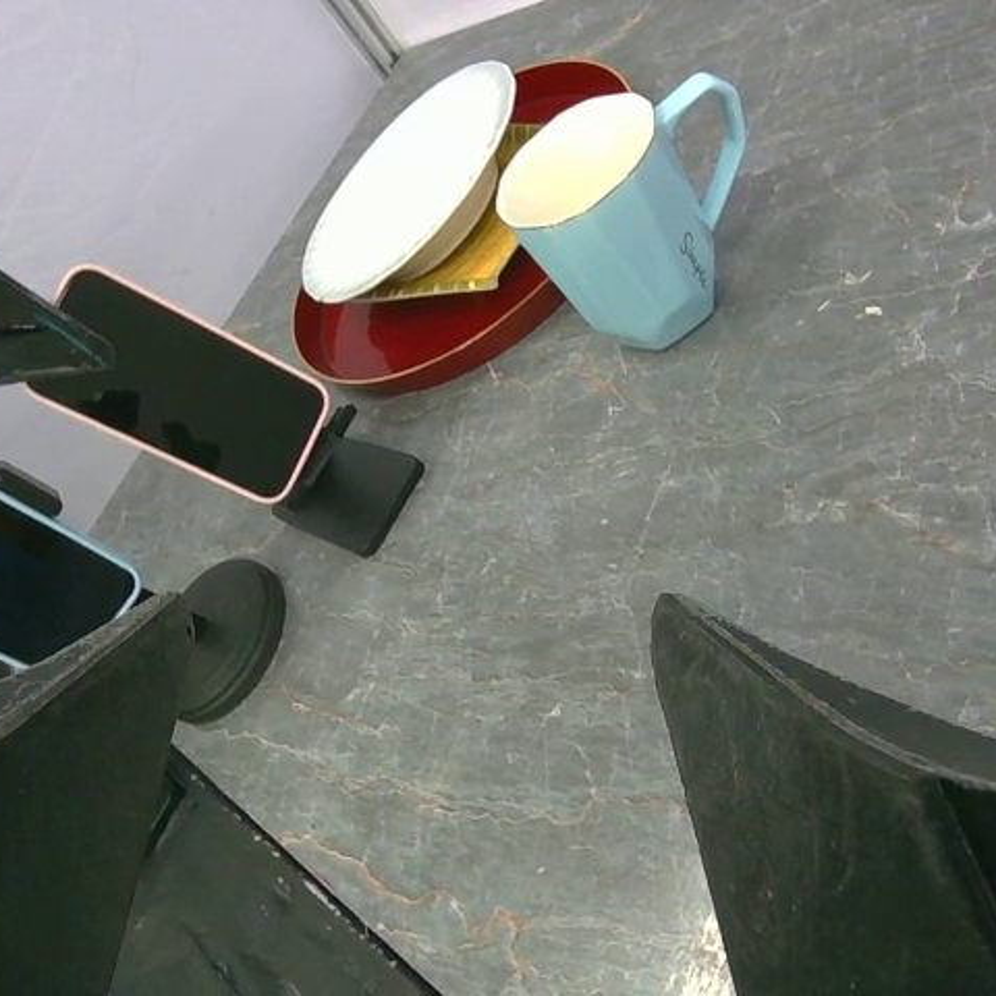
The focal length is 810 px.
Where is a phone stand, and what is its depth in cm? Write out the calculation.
Location: (353, 488)
Edges: (320, 538), (379, 445)
Size in pixels = √((379 - 320)² + (538 - 445)²) = 110 px
Actual size ≈ 7.1 cm
Distance from the camera = focal length × actual size / size in pixels = 810 × 7.1 / 110 = 52.3 cm
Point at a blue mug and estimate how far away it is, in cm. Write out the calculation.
Location: (596, 198)
Edges: (590, 324), (636, 95)
Size in pixels = √((636 - 590)² + (324 - 95)²) = 234 px
Actual size ≈ 10.8 cm
Distance from the camera = focal length × actual size / size in pixels = 810 × 10.8 / 234 = 37.4 cm
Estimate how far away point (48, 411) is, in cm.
77.9
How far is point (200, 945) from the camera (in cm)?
41.6
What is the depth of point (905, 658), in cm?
29.0
